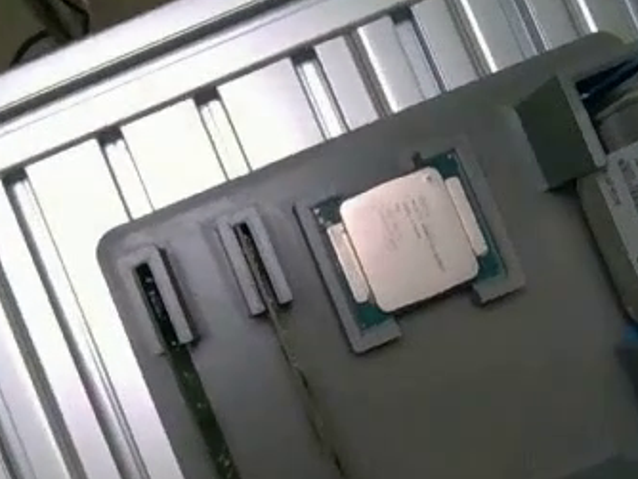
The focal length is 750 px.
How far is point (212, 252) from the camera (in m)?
0.273
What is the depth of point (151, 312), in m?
0.248
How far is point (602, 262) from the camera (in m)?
0.269
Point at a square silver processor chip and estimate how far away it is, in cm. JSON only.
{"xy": [404, 228], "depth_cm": 25.9}
